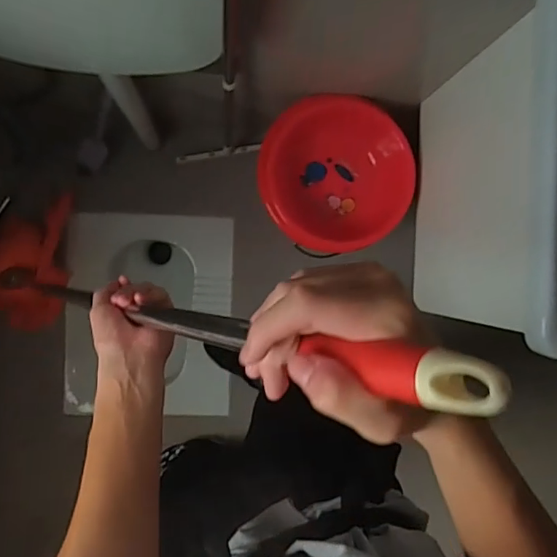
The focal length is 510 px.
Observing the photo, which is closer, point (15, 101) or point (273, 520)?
point (273, 520)

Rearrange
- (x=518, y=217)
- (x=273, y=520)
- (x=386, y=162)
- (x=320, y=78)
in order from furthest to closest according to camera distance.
1. (x=320, y=78)
2. (x=386, y=162)
3. (x=518, y=217)
4. (x=273, y=520)

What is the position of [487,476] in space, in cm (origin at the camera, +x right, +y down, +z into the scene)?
(12.3, 11.6, 30.0)

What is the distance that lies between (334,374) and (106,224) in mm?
1293

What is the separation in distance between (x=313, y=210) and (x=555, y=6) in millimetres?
685

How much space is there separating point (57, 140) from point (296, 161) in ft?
2.001

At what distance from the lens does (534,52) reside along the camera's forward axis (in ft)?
2.255

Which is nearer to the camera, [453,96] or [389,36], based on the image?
[453,96]

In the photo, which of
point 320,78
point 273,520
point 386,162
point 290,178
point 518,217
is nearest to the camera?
point 273,520

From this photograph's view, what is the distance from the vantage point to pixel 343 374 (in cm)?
23.0

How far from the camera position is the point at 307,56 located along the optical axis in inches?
54.61

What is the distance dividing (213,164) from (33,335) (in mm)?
688

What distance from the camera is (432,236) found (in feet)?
3.646

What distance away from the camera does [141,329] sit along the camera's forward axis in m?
0.487

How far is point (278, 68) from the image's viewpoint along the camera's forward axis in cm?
144.1

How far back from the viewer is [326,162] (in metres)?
1.221

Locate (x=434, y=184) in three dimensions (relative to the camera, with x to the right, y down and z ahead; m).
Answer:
(0.338, -0.204, 1.110)

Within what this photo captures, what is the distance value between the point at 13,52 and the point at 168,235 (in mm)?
690

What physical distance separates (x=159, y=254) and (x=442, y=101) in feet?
3.073

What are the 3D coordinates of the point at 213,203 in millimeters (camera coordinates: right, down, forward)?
(-182, -209, 1427)

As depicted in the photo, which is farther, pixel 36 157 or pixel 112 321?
pixel 36 157

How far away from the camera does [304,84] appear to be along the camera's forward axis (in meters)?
1.438

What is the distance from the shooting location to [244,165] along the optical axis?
4.506ft
